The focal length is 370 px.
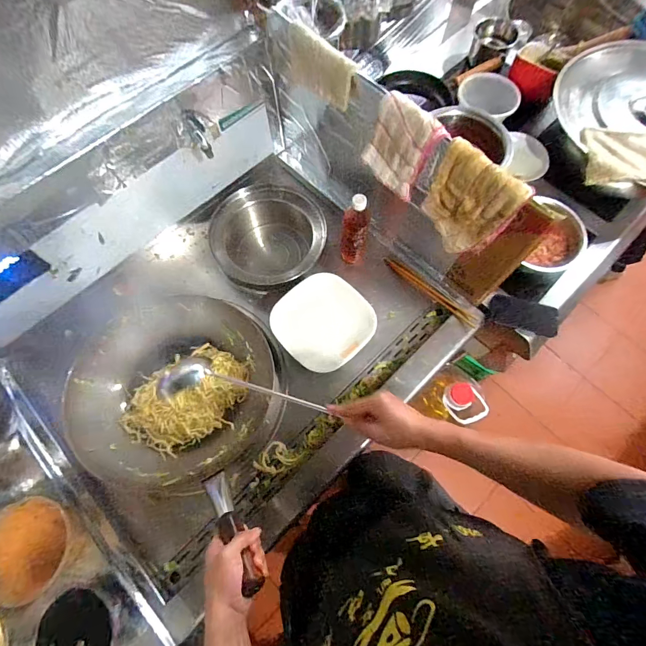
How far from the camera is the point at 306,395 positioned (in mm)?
975

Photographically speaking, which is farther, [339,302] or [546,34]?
[546,34]

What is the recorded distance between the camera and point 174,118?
822 millimetres

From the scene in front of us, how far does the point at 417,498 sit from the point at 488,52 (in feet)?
4.49

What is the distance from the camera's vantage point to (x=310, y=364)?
0.87 m

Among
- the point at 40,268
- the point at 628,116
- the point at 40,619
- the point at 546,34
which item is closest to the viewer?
the point at 40,619

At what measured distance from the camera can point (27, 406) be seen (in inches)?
34.74

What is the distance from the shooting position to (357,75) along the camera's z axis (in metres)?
0.70

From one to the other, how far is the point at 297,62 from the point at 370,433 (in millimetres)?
796

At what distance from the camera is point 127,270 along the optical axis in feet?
3.41

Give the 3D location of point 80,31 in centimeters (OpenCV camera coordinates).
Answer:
(-42.5, -51.2, 65.1)

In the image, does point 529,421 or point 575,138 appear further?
point 529,421

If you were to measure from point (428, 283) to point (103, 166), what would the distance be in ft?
2.69

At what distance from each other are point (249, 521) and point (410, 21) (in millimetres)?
1438

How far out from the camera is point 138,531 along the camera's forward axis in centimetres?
81.3

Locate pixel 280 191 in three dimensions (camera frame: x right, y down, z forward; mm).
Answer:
(-122, -372, 1052)

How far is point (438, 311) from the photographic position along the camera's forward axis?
1.03 meters

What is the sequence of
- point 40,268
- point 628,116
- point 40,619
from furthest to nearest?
point 628,116 → point 40,268 → point 40,619

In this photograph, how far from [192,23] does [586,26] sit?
1.49 metres

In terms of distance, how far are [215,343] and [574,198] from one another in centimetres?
116.9

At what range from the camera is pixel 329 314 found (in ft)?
2.96

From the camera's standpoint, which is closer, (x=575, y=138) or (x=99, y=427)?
(x=99, y=427)

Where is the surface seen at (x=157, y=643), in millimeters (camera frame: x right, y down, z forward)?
(-318, 617, 713)
